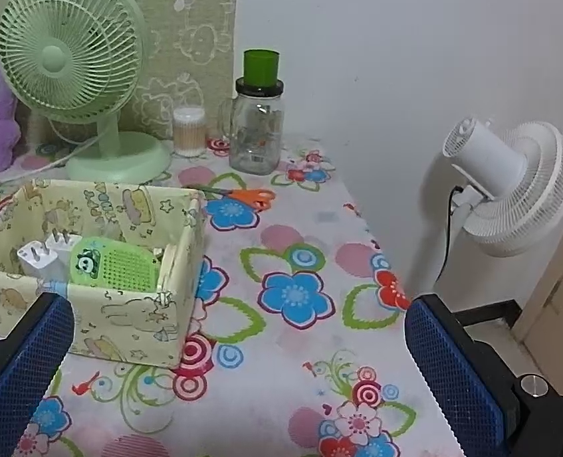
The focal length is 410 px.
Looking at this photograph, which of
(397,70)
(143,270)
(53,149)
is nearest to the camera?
(143,270)

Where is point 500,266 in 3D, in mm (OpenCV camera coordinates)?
(713, 140, 1197)

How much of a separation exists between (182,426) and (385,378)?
0.18m

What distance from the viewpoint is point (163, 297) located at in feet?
0.94

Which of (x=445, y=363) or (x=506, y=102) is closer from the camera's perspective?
(x=445, y=363)

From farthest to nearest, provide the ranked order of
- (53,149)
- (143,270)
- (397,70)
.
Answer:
(397,70)
(53,149)
(143,270)

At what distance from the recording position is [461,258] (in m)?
1.13

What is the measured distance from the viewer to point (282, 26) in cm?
64.4

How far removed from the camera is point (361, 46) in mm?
690

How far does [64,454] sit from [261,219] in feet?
1.23

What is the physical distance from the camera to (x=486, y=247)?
735 millimetres

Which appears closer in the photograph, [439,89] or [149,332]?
[149,332]

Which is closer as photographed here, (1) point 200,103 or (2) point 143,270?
(2) point 143,270

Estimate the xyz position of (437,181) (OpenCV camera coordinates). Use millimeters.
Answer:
(369, -104, 911)

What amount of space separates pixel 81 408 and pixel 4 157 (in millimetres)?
493

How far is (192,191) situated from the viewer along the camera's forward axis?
1.328 ft

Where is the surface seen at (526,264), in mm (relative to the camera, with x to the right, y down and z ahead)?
(838, 144, 1221)

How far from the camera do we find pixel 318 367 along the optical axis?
365 millimetres

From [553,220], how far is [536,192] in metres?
0.06

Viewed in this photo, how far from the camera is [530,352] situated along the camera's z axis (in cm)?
124.1

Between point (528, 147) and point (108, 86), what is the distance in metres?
0.74

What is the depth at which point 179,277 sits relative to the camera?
0.31 meters

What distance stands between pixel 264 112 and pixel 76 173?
307mm
